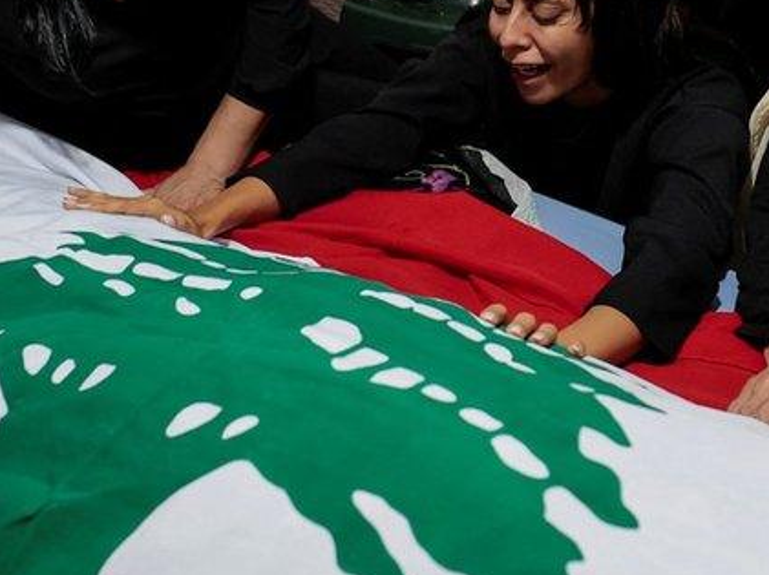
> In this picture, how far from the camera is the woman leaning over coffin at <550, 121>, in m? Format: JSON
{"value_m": 2.082}
